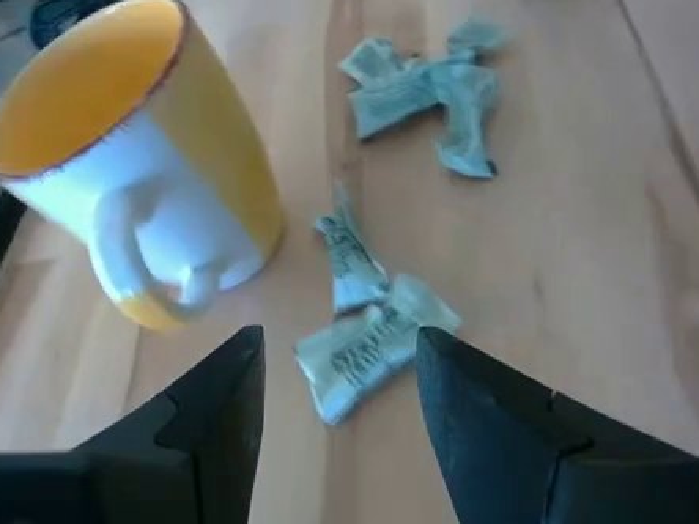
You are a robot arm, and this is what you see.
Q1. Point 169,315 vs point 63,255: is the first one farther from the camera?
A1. Nope.

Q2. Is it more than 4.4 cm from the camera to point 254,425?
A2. Yep.

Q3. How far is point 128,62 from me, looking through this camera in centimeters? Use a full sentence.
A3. Point 128,62 appears at a camera distance of 18.1 cm.

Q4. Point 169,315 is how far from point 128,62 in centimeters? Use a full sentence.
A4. The distance separating point 128,62 and point 169,315 is roughly 9.8 cm.

